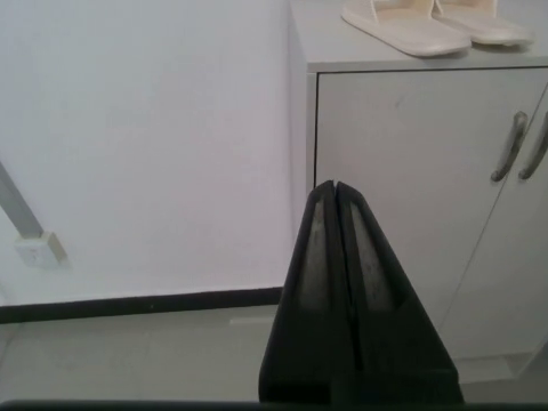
Prompt: Point [219, 39] is how far from point [309, 48]?
A) 0.674 meters
B) 0.234 meters
C) 0.397 meters
D) 0.138 meters
Response: B

Prompt: Which is farther out, point [109, 329] or point [309, 48]?
A) point [309, 48]
B) point [109, 329]
Response: B

Prompt: Is point [541, 155] less than 0.8 meters from the camera?
A) No
B) Yes
Response: B

Prompt: Figure out whether point [219, 39] or point [400, 233] is nearer the camera.
A) point [219, 39]
B) point [400, 233]
Response: B

Prompt: Find the distance between point [154, 93] and the camera.
A) 0.293 meters
B) 0.156 meters
C) 0.083 meters
D) 0.551 meters
Response: D

Prompt: how far point [541, 155] from point [400, 233]
A) 0.163 meters
B) 0.084 meters
C) 0.043 meters
D) 0.318 meters
Response: A

Prompt: Kindly provide the distance between point [508, 267] and point [109, 329].
A) 0.757 meters
B) 0.382 meters
C) 0.193 meters
Response: A

